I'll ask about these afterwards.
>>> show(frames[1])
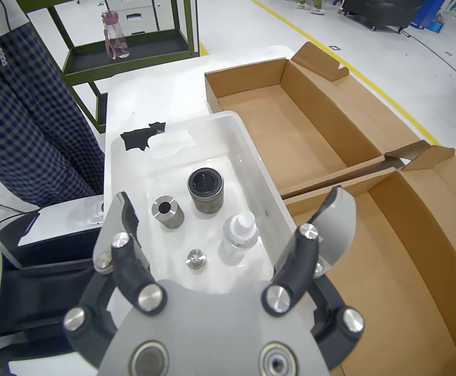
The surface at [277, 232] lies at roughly 8.7 inches from the camera.
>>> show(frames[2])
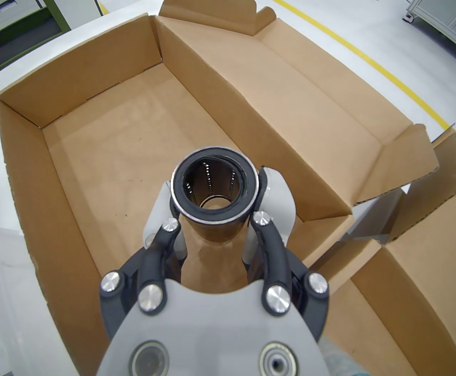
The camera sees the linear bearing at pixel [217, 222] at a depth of 3.7 inches.
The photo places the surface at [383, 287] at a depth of 5.1 inches.
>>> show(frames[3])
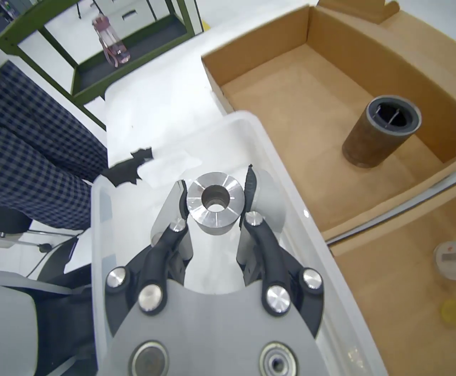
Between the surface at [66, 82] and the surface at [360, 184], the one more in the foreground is the surface at [360, 184].
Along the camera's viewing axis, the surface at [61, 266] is 21.1 inches out.
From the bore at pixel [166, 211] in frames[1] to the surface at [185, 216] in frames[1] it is 1.7 inches.
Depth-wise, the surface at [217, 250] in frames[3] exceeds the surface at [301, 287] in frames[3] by 6.3 inches.
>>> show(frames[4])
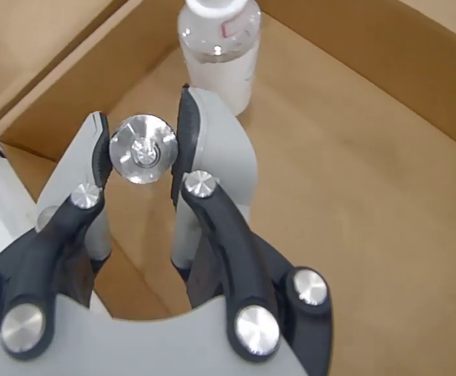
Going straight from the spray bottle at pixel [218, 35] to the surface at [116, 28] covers 3.4 inches.
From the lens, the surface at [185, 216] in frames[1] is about 11.5 inches away.
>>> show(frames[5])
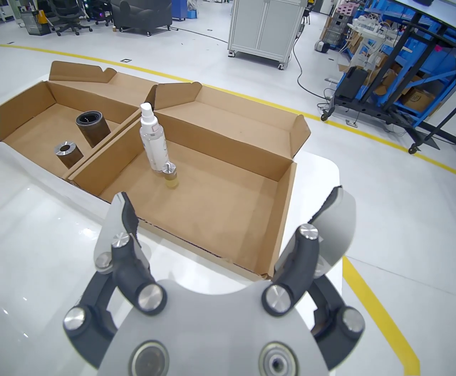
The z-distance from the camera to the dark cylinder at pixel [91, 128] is 13.1 inches.
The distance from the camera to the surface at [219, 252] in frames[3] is 8.8 inches.
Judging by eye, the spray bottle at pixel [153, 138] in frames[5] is 11.4 inches from the camera.
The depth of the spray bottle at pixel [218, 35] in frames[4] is 4.8 inches.
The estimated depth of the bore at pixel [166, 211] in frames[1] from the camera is 10.2 inches.
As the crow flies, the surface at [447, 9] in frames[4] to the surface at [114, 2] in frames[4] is 7.4 inches.
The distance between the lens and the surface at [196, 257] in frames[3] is 9.0 inches.
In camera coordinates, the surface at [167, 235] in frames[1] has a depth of 10.9 inches.
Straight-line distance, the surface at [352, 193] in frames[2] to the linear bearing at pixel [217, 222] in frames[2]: 4.3 inches.
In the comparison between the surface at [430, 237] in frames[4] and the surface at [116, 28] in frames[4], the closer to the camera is the surface at [116, 28] in frames[4].
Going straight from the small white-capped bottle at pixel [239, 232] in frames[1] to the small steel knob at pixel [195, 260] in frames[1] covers 3.7 inches.
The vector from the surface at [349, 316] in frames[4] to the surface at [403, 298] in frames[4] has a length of 1.3 inches.
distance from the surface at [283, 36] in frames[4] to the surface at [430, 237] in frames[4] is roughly 6.3 inches
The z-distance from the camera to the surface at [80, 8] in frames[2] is 43.8 inches.
